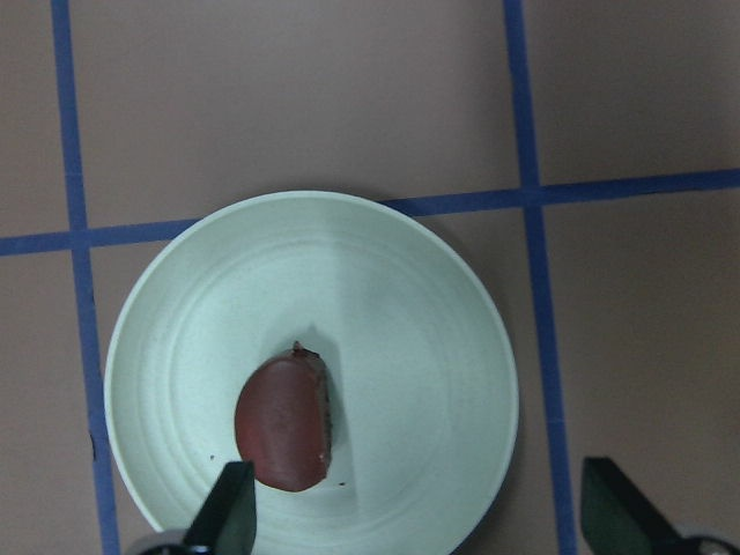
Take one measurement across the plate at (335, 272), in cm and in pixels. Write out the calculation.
True size ≈ 19.7 cm
Edge pixels: (105, 372), (515, 372)
Apparent size = 515 - 105 = 410 px
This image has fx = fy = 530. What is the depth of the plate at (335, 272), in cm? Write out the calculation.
Depth = focal length * true size / apparent size = 530 * 19.7 / 410 = 25.5 cm
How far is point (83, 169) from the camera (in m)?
0.284
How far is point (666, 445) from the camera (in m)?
0.276
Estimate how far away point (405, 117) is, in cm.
27.9
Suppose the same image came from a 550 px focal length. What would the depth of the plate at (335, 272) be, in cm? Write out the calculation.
Depth = focal length * true size / apparent size = 550 * 19.7 / 410 = 26.4 cm
